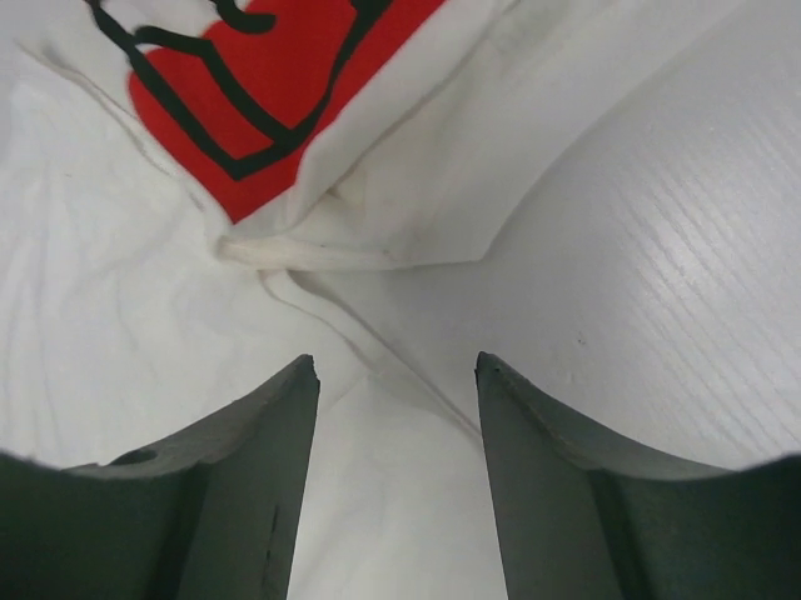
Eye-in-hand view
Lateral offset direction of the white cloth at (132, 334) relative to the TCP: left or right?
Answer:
The answer is left.
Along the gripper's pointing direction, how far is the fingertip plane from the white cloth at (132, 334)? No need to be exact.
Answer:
Around 0.07 meters forward.
